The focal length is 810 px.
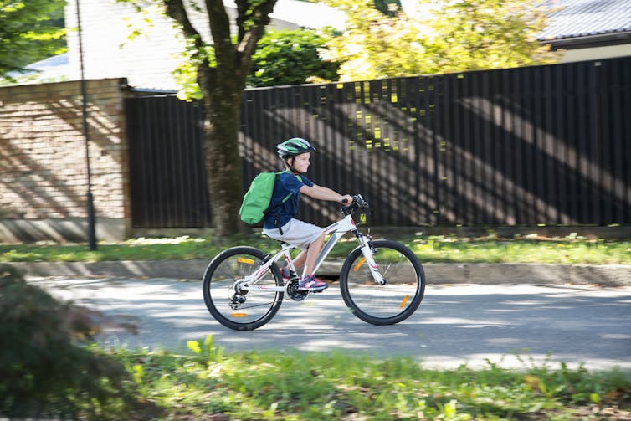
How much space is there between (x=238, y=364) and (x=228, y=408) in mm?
892

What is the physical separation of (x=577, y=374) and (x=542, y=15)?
1091 cm

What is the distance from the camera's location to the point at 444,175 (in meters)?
12.3

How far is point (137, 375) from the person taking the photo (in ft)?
17.2

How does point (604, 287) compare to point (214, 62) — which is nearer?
point (604, 287)

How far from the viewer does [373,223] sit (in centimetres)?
1284

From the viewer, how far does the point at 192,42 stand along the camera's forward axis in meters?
11.8

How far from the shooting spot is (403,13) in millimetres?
14594

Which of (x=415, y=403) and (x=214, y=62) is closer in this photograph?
(x=415, y=403)

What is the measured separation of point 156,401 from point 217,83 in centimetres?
773

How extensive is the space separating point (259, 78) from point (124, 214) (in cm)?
502

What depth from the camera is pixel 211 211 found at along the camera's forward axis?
1395cm

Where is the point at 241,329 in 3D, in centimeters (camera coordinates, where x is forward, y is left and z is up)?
(746, 69, -110)

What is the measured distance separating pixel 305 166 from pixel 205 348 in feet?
6.70

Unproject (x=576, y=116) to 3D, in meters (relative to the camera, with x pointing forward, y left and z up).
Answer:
(11.45, -3.70, 1.33)

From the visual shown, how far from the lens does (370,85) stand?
42.0 ft

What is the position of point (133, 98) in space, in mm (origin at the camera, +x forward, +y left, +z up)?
(14430, 3258, 2007)

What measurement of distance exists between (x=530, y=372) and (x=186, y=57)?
867 cm

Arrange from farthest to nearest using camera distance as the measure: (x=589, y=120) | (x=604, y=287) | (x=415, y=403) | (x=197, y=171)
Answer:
1. (x=197, y=171)
2. (x=589, y=120)
3. (x=604, y=287)
4. (x=415, y=403)

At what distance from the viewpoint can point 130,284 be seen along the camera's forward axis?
10.7m

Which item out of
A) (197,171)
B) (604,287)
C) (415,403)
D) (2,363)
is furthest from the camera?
(197,171)

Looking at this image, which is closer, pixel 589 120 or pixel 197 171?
pixel 589 120

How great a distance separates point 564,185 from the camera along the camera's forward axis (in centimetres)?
1157
